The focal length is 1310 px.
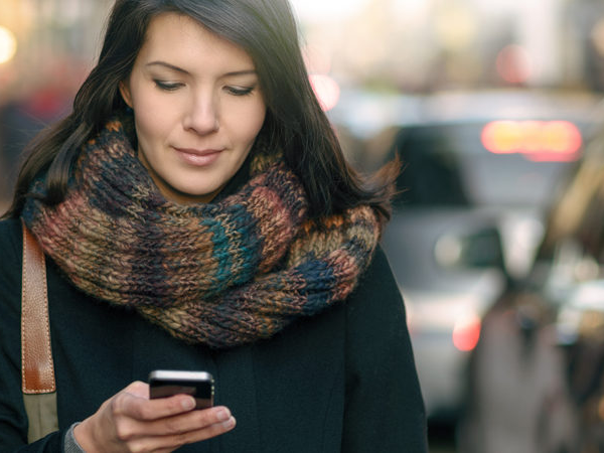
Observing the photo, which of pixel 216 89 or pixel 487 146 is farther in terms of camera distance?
pixel 487 146

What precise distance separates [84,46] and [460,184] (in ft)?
106

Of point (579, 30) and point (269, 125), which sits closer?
point (269, 125)

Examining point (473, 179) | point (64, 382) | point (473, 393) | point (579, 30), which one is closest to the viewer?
point (64, 382)

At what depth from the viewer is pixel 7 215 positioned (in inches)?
98.4

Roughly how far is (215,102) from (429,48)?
2387 inches

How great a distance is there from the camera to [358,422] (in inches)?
98.3

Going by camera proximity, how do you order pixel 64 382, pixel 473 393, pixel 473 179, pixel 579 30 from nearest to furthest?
pixel 64 382 < pixel 473 393 < pixel 473 179 < pixel 579 30

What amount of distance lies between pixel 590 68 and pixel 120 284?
32.2 m

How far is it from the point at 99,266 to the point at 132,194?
0.15 meters

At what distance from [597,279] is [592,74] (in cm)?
3004

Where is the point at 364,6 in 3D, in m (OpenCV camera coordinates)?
(3.33, -11.65, 69.55)

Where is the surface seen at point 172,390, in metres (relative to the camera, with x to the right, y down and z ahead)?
(-0.19, 0.24, 1.91)

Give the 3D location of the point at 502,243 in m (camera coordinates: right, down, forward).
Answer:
(0.80, 0.07, 5.23)

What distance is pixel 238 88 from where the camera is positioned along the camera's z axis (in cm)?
245

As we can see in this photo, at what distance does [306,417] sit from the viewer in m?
2.43

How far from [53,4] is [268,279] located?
33.3 metres

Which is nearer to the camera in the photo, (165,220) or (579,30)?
(165,220)

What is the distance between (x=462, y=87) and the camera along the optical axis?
4082 centimetres

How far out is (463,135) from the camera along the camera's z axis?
7.28 metres

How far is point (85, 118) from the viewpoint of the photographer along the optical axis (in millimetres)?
2533

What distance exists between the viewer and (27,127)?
12.8 metres

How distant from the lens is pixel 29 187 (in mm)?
2487
